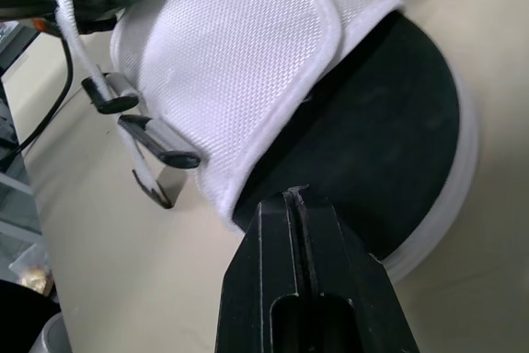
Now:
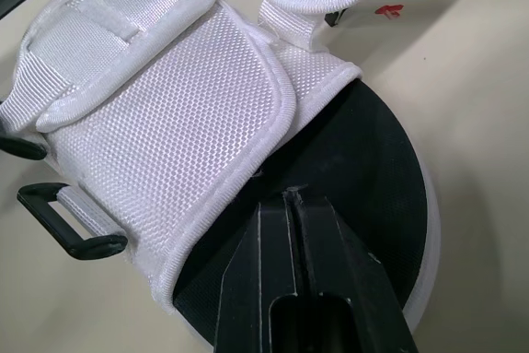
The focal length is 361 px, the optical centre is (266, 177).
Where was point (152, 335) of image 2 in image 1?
[235, 247]
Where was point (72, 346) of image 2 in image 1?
[165, 268]
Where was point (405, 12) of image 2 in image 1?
out of view
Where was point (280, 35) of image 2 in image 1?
out of view
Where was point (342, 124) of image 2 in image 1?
[393, 42]
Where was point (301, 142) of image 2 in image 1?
[355, 62]
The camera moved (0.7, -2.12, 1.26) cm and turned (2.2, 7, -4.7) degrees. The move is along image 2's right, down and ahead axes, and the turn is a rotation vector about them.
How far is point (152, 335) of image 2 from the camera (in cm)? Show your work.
In image 1: (235, 247)
Lens distortion: small
Without the rotation = (235, 247) rotated by (-2.2, -7, 4.7) degrees = (183, 258)
Parallax in y = 258 - 335 = -77 px
Pixels from centre = 258 - 177 = 81 px
Depth = (focal length × move down - pixels from centre × move ahead) / parallax = (361 × (-2.12) - 81 × 1.26) / (-77) = (-765.32 - 102.06) / (-77) = -867.38 / (-77) = 11.3 cm
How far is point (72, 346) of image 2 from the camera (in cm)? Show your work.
In image 1: (165, 268)
Lens distortion: small
Without the rotation = (165, 268) rotated by (-2.2, -7, 4.7) degrees = (106, 276)
Parallax in y = 276 - 346 = -70 px
Pixels from centre = 276 - 177 = 99 px
Depth = (focal length × move down - pixels from centre × move ahead) / parallax = (361 × (-2.12) - 99 × 1.26) / (-70) = (-765.32 - 124.74) / (-70) = -890.06 / (-70) = 12.7 cm
